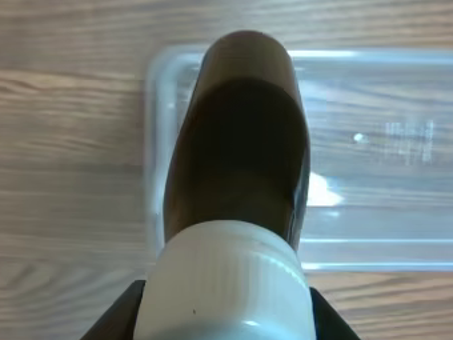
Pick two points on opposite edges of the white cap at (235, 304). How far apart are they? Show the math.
Actual span ≈ 3.0 cm
Endpoints: (140, 304), (311, 304)
Span in pixels = 311 - 140 = 171 px
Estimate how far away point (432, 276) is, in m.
0.382
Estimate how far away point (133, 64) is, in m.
0.338
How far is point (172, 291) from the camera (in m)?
0.074
